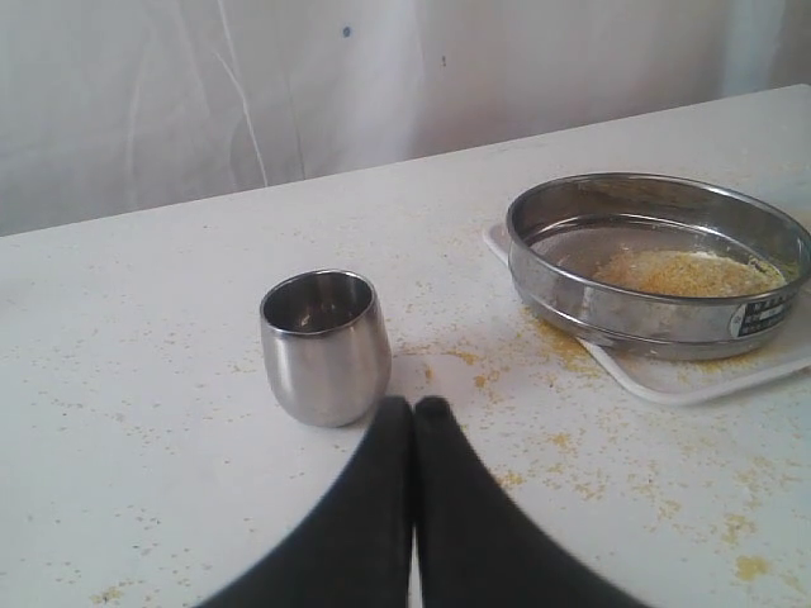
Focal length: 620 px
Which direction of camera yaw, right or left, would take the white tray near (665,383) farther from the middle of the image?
Left.
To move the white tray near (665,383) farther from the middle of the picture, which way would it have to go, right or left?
Right.
